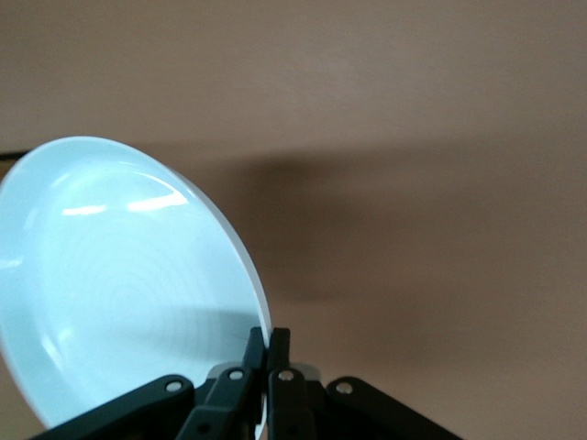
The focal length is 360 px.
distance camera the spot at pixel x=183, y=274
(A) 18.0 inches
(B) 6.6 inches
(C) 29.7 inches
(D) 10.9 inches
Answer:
B
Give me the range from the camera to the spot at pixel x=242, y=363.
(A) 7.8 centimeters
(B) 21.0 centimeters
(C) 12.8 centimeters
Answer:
C
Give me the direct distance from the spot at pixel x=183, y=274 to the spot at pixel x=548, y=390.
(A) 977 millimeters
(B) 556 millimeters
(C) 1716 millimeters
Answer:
B
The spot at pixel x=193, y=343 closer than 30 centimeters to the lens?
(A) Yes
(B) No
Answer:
A
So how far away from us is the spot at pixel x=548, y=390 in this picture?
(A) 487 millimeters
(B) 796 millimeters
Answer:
A
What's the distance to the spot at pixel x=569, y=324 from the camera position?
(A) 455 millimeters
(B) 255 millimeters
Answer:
A
